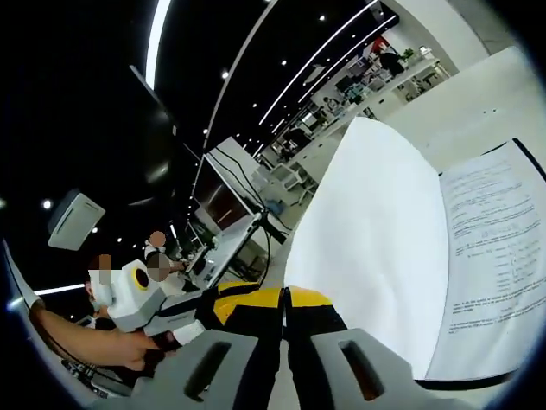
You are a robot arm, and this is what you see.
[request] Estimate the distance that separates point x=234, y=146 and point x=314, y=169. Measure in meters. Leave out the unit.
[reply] 2.780
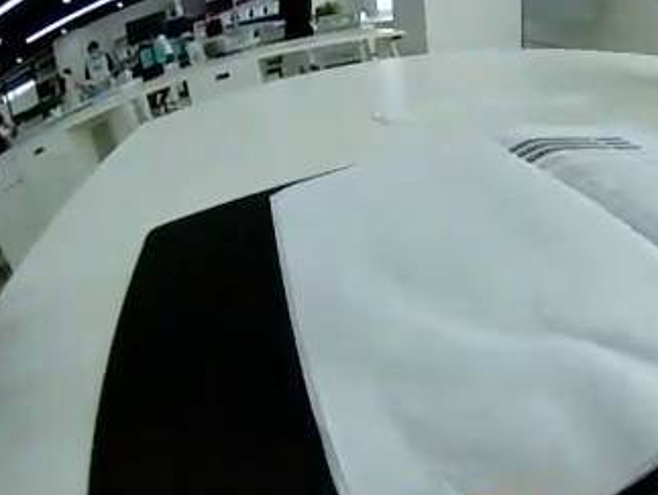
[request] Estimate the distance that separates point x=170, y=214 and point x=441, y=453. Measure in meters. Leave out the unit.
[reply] 0.320
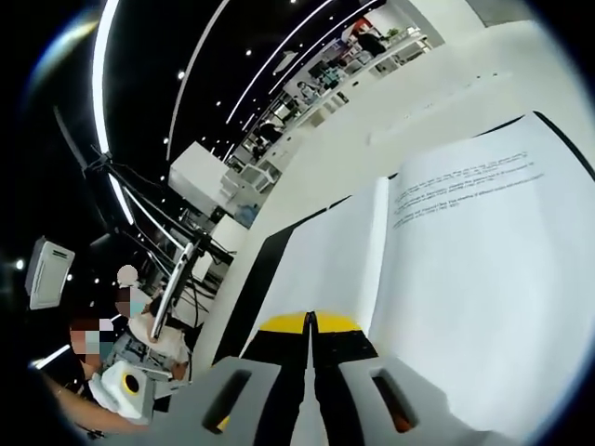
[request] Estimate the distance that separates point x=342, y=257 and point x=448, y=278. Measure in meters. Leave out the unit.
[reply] 0.105
